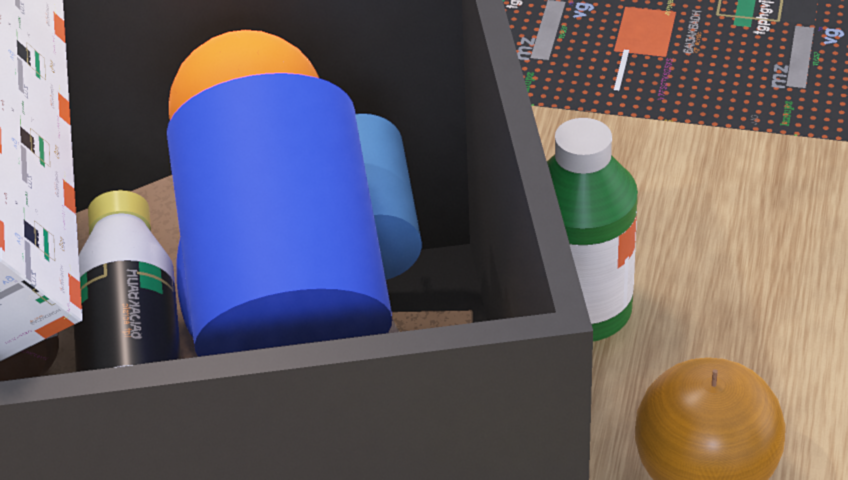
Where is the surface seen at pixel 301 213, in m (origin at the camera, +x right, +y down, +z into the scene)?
(-0.053, -0.011, 0.857)

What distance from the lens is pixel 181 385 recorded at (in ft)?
2.65

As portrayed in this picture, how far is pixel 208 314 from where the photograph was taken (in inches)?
33.57

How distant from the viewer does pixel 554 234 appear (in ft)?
2.82

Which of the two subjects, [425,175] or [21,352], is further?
[425,175]

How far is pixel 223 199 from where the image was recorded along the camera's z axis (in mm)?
865

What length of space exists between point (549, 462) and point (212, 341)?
6.18 inches

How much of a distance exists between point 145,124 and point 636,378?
0.994 feet

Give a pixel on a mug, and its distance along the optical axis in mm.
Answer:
(274,217), 855 mm

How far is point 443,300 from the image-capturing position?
1.14 m

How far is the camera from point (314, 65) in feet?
3.50

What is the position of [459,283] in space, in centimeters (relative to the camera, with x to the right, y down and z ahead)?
(2.1, 2.5, 115.0)

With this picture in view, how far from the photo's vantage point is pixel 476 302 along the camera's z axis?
3.733 ft

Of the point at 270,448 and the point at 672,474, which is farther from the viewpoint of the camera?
the point at 672,474

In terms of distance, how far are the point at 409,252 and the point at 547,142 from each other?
306 millimetres

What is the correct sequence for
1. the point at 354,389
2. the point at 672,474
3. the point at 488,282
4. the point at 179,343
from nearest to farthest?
the point at 354,389 → the point at 179,343 → the point at 672,474 → the point at 488,282

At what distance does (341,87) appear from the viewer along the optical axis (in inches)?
42.54

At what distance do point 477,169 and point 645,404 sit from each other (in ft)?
0.53
